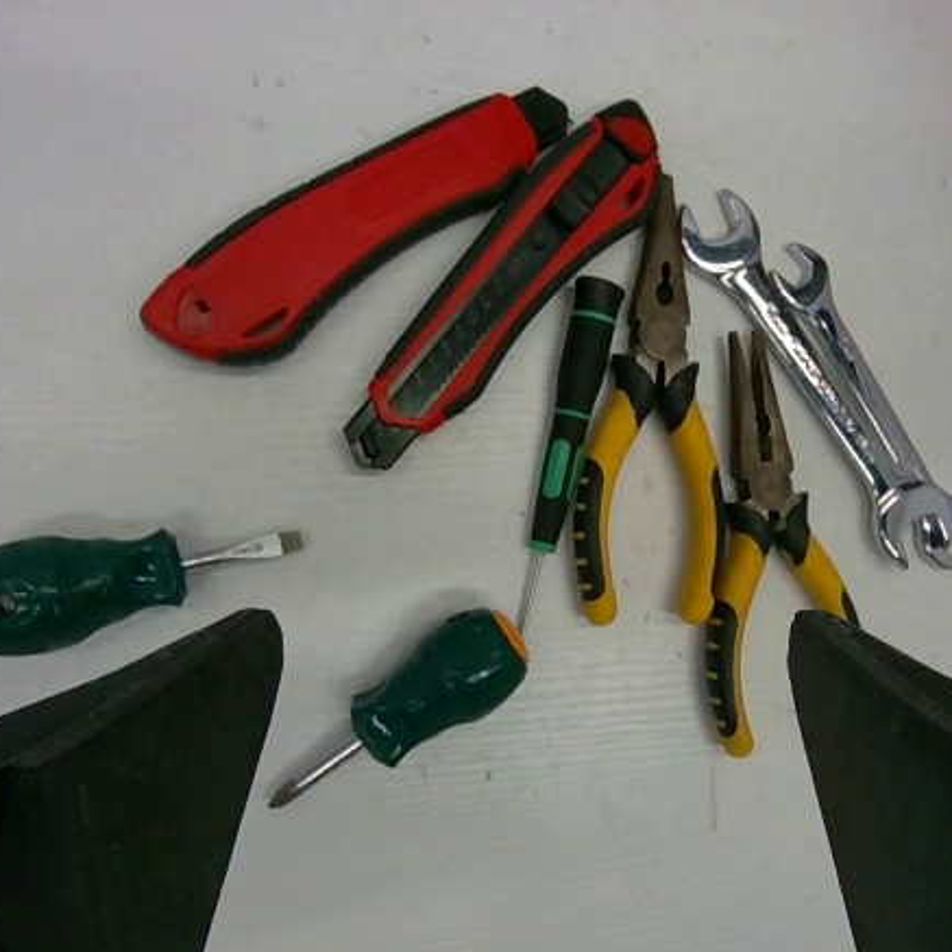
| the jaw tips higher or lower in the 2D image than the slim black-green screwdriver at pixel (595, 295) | lower |
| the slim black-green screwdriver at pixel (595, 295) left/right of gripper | right |
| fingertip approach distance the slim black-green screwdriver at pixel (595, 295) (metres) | 0.172 |
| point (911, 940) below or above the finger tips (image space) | below |
